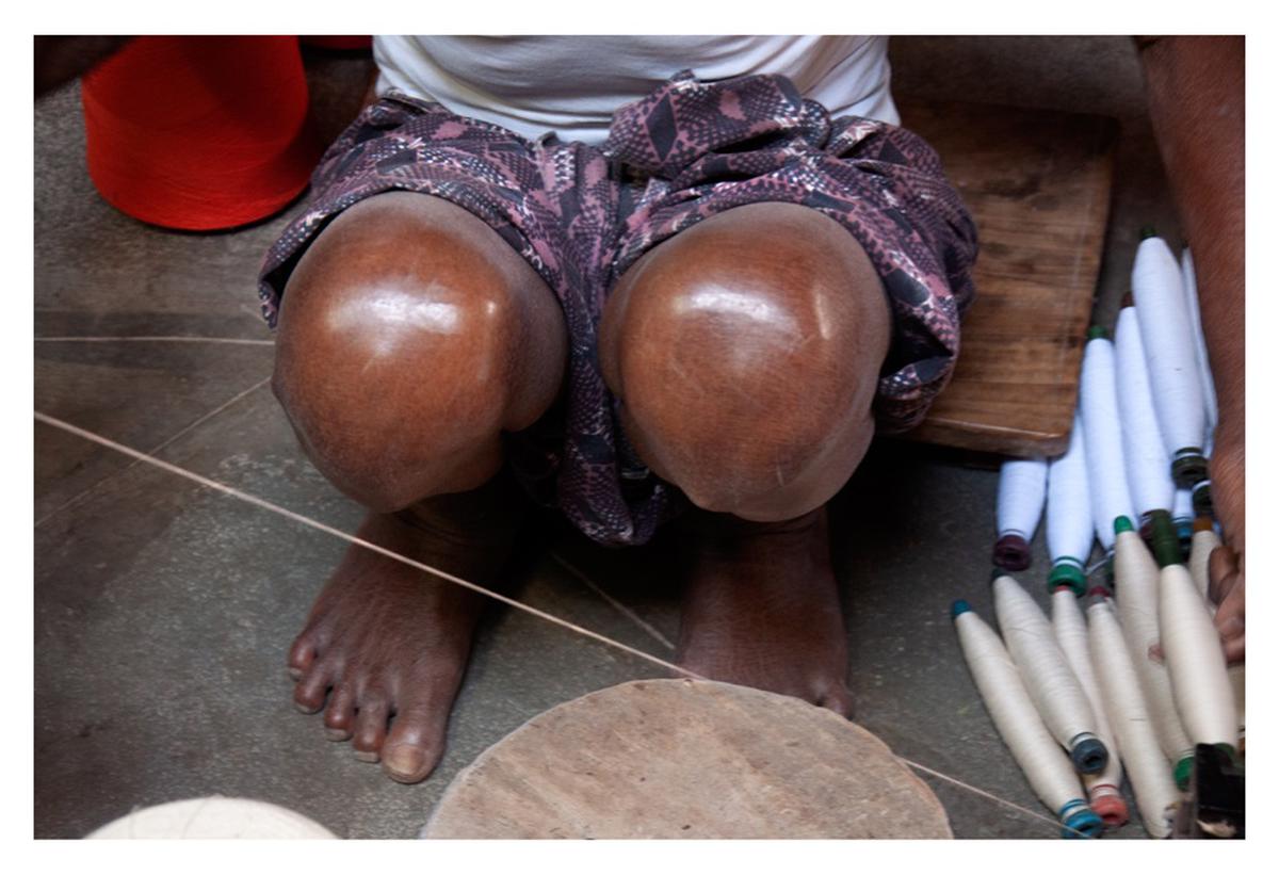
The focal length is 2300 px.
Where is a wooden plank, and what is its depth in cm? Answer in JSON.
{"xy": [1021, 269], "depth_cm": 177.6}
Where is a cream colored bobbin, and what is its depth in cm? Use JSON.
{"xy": [212, 822], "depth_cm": 125.9}
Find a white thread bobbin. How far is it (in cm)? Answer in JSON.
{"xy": [1147, 637], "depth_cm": 156.3}
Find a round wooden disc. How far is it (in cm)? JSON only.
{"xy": [686, 772], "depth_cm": 132.1}
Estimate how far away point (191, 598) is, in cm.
166.6
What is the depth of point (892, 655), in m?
1.622
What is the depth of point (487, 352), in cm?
135.5
